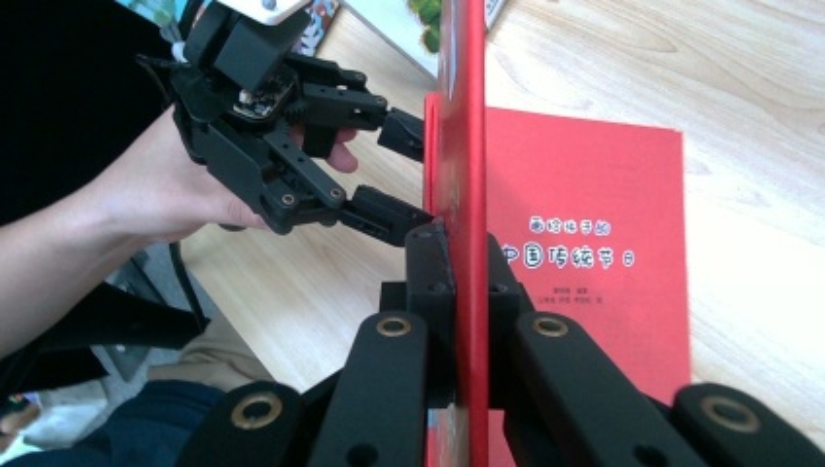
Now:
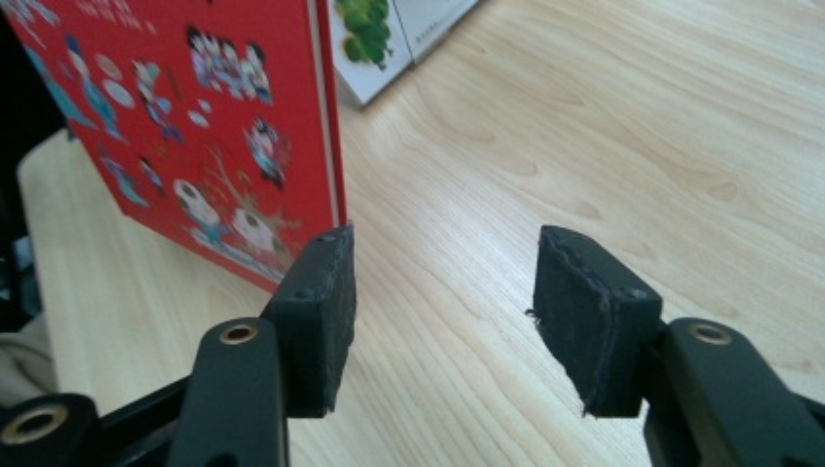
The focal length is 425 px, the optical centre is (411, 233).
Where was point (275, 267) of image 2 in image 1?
hidden
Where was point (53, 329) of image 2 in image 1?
[248, 338]
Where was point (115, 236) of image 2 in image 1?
[260, 254]
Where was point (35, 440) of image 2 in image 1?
on the gripper
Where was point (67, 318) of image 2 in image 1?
[254, 328]
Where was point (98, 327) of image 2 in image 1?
[284, 332]
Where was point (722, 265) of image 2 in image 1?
out of view
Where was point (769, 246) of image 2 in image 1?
out of view
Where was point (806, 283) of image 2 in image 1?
out of view
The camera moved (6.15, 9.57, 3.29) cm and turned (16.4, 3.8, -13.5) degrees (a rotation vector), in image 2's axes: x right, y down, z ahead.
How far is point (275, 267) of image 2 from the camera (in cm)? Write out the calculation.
Match in image 1: hidden, so can't triangulate
Depth ≈ 25.2 cm
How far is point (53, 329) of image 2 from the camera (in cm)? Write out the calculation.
Match in image 1: (248, 338)
Lens distortion: small
Corrected for the turn = (248, 338) rotated by (-16.4, -3.8, 13.5) degrees = (156, 432)
Disparity in x = 156 − 53 = 103 px
Pixels from centre = 156 − 411 = -255 px
Depth = (focal length × move right − pixels from centre × move ahead) ÷ disparity = (425 × 6.15 − (-255) × 3.29) ÷ 103 = (2613.75 − (-838.95)) ÷ 103 = 3452.7 ÷ 103 = 33.5 cm
